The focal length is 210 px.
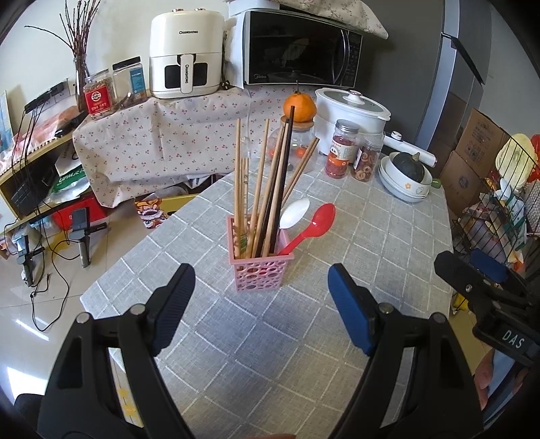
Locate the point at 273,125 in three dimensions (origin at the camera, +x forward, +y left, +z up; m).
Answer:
(0.707, -0.046, 0.316)

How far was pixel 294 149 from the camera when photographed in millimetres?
570

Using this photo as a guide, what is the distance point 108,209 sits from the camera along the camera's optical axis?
74.6 cm

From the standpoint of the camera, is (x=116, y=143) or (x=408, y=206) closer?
(x=408, y=206)

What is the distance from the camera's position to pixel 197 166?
651 mm

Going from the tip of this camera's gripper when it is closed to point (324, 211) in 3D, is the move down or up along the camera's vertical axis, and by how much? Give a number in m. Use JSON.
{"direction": "up", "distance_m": 0.036}

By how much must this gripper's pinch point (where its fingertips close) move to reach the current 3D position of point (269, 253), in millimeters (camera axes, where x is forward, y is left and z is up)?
(161, -12, -22)

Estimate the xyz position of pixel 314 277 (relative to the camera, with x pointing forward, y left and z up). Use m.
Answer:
(0.327, -0.089, -0.108)

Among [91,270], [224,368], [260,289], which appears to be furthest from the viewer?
[91,270]

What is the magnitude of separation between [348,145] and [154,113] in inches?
21.50

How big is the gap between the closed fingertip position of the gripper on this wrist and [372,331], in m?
0.081

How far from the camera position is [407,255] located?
14.07 inches

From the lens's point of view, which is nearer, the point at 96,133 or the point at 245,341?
the point at 245,341

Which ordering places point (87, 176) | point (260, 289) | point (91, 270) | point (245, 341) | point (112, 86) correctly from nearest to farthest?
point (245, 341)
point (260, 289)
point (112, 86)
point (87, 176)
point (91, 270)

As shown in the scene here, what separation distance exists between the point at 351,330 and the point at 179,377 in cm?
26.3

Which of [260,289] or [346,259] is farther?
[346,259]

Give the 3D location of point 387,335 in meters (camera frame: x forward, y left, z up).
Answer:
(0.059, -0.049, -0.047)

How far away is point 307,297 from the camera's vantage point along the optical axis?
0.993 ft

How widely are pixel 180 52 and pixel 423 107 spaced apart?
34.32 inches

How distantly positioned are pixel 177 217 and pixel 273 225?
0.227m

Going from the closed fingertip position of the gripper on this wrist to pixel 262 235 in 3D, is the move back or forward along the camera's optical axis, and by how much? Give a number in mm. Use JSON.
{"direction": "forward", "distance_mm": 153}

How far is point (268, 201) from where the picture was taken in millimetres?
273

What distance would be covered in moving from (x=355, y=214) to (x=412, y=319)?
1.302 ft

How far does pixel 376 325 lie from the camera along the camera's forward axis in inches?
2.65

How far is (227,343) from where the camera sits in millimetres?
248

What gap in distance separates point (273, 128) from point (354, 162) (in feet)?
1.083

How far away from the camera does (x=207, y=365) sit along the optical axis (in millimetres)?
222
